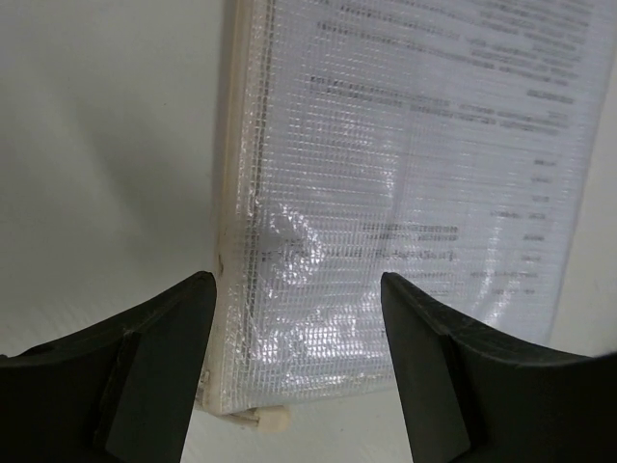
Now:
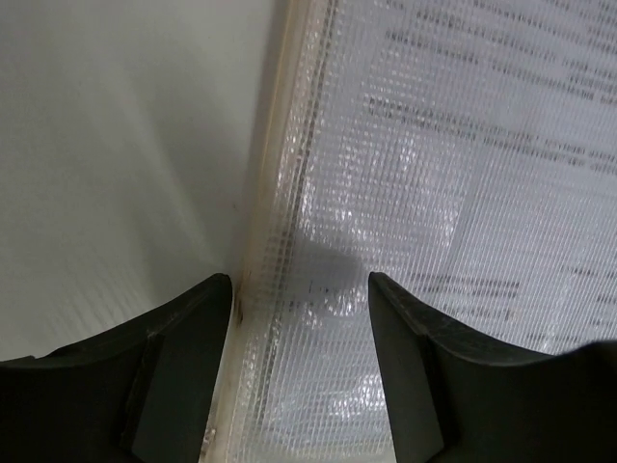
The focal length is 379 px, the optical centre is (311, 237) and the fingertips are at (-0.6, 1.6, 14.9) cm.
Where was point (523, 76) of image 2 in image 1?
[433, 53]
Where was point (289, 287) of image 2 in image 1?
[260, 239]
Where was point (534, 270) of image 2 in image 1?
[468, 215]
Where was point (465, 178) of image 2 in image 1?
[397, 139]
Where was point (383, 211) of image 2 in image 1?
[332, 170]
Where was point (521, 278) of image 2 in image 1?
[457, 223]
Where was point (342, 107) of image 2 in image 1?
[288, 85]
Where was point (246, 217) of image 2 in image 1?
[217, 180]
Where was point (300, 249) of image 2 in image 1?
[266, 206]
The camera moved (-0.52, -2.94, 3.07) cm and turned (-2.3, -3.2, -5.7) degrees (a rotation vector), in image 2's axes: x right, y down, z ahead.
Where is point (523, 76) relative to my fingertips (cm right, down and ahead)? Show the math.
Same point in image 1: (433, 53)
Lens distortion: small
Corrected for the turn = (433, 53) rotated by (2.3, 3.2, 5.7) degrees = (479, 44)
Shift in x = 479 - 523 = -44 px
Pixels from centre = 479 - 311 = 168 px
Depth = (focal length × move right - pixels from centre × move ahead) / shift = (379 × (-0.52) - 168 × 3.07) / (-44) = (-197.08 - 515.76) / (-44) = -712.84 / (-44) = 16.2 cm
Right of the camera ≈ 9.2 cm
Down from the camera ≈ -7.0 cm
From the fingertips = (right, down, depth) - fingertips = (9.2, -7.0, 16.2) - (-0.6, 1.6, 14.9) = (9.8, -8.6, 1.3) cm
Between the fingers? no
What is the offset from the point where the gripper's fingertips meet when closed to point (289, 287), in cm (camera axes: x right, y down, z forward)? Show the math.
Same point in image 1: (260, 239)
Lens distortion: small
Corrected for the turn = (260, 239) rotated by (2.3, 3.2, 5.7) degrees = (282, 220)
Shift in y = 220 - 287 = -67 px
Pixels from centre = 220 - 237 = -17 px
Depth = (focal length × move down - pixels from centre × move ahead) / shift = (379 × (-2.94) - (-17) × 3.07) / (-67) = (-1114.26 - (-52.19)) / (-67) = -1062.07 / (-67) = 15.9 cm
Right of the camera = (x - centre x) × depth / focal length = (289 - 311) × 15.9 / 379 = -0.9 cm
Down from the camera = (y - centre y) × depth / focal length = (287 - 237) × 15.9 / 379 = 2.1 cm
From the fingertips = (right, down, depth) - fingertips = (-0.9, 2.1, 15.9) - (-0.6, 1.6, 14.9) = (-0.3, 0.5, 1.0) cm
Between the fingers? yes
